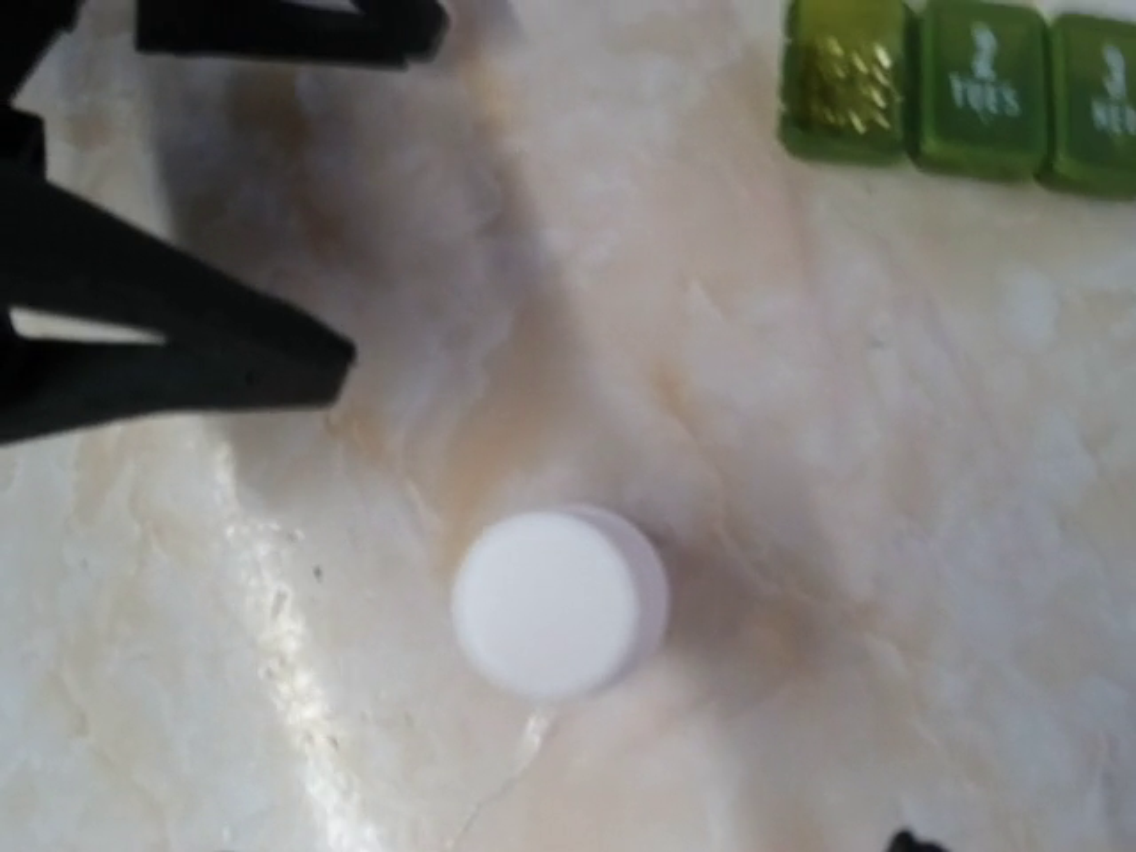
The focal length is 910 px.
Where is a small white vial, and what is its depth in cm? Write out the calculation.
Location: (561, 593)
Opposite edges: (549, 512), (573, 698)
Size in the image = √((573 - 549)² + (698 - 512)²) = 188 px
Physical size ≈ 2.8 cm
Depth = focal length × physical size / size in the image = 910 × 2.8 / 188 = 13.6 cm
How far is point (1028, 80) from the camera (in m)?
0.175
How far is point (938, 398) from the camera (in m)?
0.192
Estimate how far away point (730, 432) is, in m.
0.197
